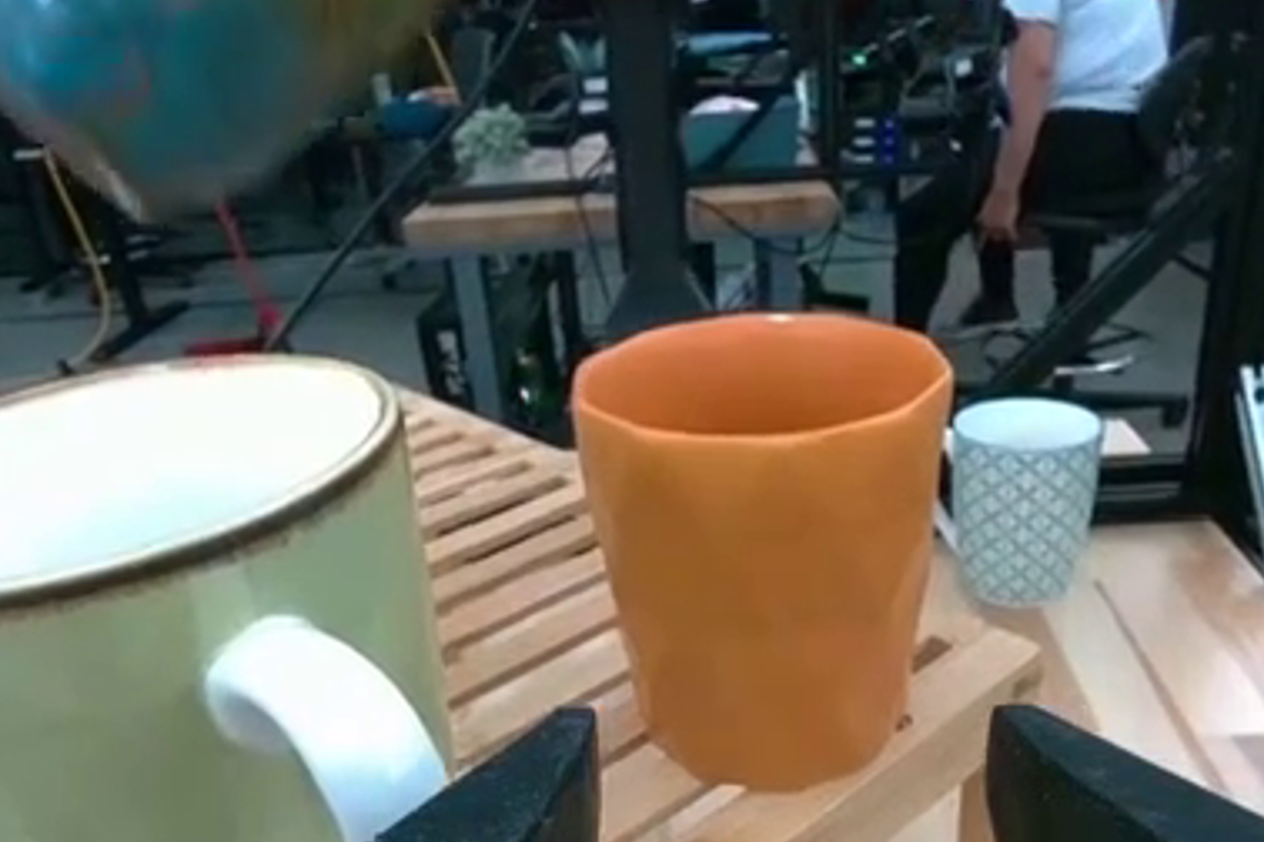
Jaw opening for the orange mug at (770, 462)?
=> 7.5 cm
